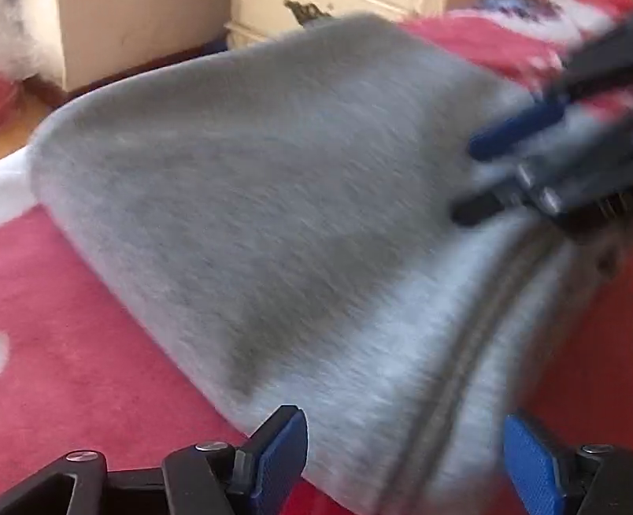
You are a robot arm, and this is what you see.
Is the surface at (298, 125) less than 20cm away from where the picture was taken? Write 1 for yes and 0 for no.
0
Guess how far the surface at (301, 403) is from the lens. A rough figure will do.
19cm
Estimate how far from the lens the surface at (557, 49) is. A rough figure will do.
48cm
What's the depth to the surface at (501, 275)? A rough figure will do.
20cm
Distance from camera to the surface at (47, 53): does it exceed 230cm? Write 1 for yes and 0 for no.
0
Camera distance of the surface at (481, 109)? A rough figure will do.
31cm
